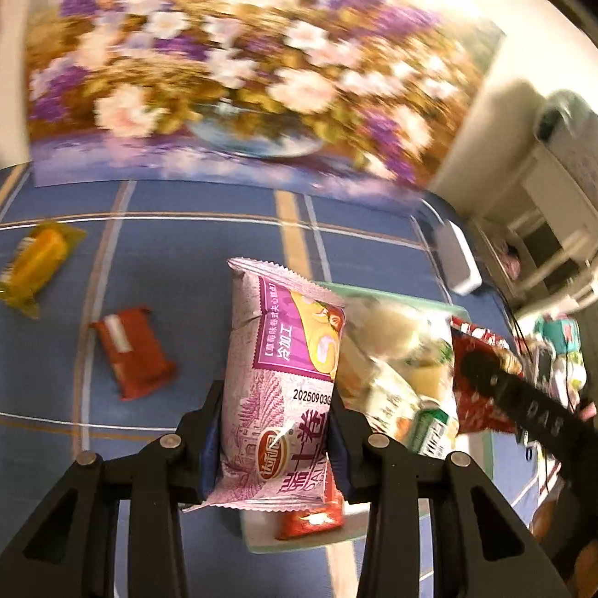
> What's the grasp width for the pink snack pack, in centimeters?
3.9
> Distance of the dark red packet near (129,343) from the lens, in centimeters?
20.2
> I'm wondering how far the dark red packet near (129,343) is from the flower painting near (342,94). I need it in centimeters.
34.7
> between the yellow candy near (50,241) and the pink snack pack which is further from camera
yellow candy
